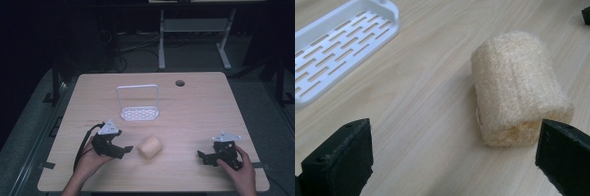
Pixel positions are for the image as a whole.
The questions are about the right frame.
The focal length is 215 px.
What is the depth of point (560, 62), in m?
0.23
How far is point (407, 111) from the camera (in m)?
0.19
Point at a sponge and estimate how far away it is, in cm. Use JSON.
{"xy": [520, 88], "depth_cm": 13.7}
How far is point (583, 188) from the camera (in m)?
0.07
